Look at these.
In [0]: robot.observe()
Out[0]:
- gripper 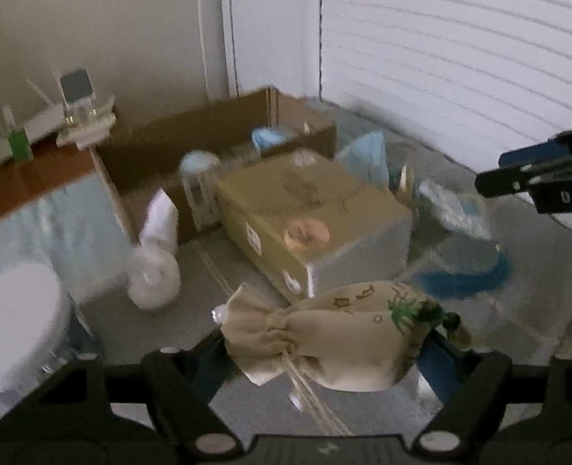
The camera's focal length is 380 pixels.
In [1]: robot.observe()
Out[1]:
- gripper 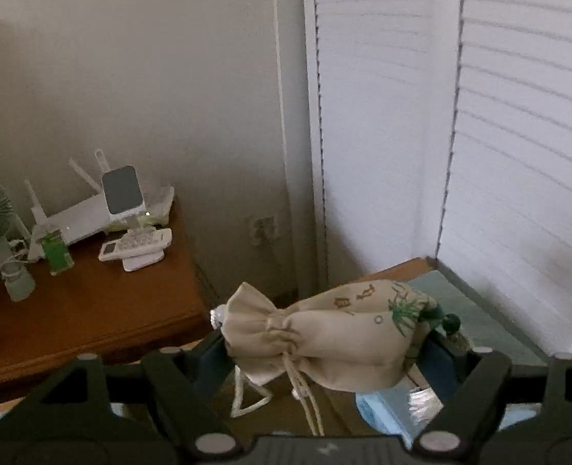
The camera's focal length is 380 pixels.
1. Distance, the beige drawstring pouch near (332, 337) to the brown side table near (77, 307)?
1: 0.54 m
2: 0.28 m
1
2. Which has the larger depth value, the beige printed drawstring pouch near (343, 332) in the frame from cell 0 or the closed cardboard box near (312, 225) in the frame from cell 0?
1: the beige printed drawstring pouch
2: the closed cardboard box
2
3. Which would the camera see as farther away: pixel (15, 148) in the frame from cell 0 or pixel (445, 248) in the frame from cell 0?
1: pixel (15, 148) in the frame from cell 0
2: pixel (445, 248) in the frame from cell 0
1
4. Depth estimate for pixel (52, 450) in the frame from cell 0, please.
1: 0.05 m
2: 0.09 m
1
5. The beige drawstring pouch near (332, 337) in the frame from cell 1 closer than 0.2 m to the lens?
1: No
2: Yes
2
